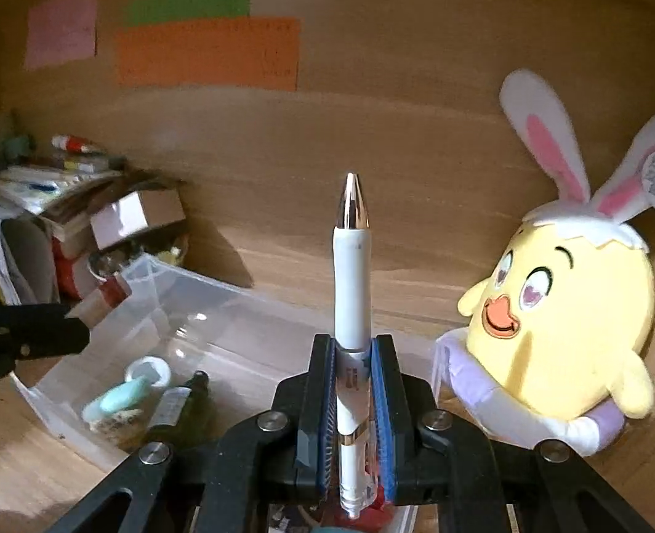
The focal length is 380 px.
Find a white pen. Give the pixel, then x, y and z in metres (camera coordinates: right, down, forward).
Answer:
[352, 276], at (0.007, 0.003, 0.108)

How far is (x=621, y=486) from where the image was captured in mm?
189

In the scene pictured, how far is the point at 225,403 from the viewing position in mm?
283

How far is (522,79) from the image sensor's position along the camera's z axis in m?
0.23

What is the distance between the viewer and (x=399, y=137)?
0.985ft

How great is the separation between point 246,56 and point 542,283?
293 millimetres

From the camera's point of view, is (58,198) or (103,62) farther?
(103,62)

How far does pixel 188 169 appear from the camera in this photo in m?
0.36

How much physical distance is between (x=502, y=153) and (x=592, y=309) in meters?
0.16

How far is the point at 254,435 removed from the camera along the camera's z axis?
0.07 metres

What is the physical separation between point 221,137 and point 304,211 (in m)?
0.11

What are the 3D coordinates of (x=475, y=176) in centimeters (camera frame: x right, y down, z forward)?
(12.5, -7.6, 30.0)

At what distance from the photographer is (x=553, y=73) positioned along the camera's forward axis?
9.24 inches

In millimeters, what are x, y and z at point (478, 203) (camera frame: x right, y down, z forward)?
(132, -55, 312)

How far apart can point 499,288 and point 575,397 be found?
9.6 cm

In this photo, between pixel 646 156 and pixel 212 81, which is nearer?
pixel 646 156

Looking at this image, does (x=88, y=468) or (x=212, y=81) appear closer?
(x=88, y=468)

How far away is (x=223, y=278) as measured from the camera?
41.6cm
